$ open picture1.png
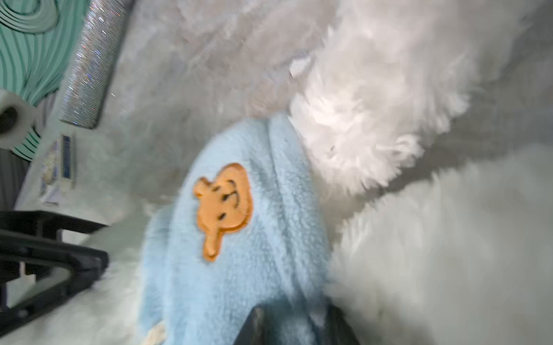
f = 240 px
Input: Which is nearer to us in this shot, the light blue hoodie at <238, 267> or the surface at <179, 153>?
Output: The light blue hoodie at <238, 267>.
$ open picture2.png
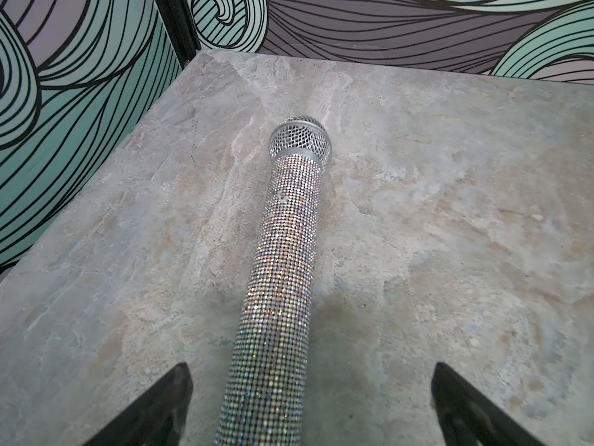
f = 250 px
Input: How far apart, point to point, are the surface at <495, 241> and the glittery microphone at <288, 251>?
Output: 6.4 inches.
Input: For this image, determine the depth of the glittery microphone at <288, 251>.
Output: 5.8 inches.
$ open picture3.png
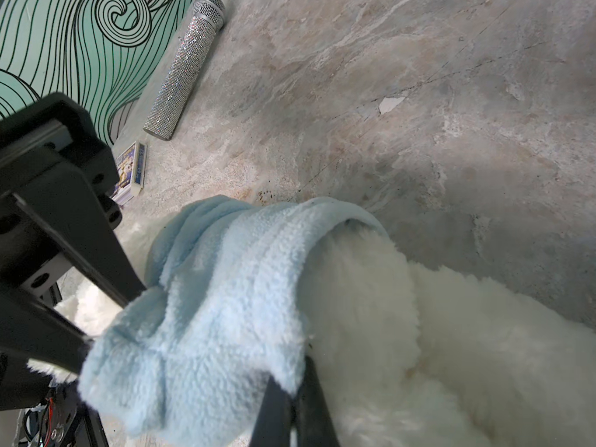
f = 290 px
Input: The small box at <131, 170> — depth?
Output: 17.7 inches.
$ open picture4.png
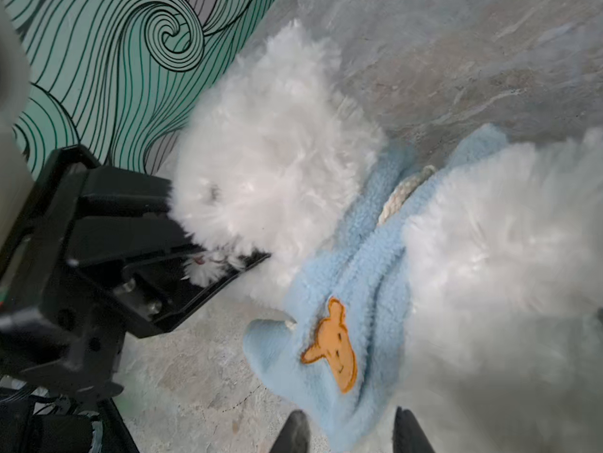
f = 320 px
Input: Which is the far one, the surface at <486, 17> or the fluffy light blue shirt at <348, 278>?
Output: The surface at <486, 17>.
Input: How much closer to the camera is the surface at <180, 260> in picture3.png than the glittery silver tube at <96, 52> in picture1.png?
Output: 10.3 inches.
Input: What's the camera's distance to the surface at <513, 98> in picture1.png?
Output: 4.7 inches.
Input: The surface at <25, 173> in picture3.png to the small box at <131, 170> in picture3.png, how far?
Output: 15.5 inches.
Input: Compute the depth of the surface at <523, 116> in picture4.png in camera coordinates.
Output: 11.4 inches.
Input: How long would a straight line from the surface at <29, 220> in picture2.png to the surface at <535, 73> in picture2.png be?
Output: 23.8 inches.
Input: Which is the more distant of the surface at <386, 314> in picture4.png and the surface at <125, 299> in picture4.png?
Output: The surface at <125, 299> in picture4.png.
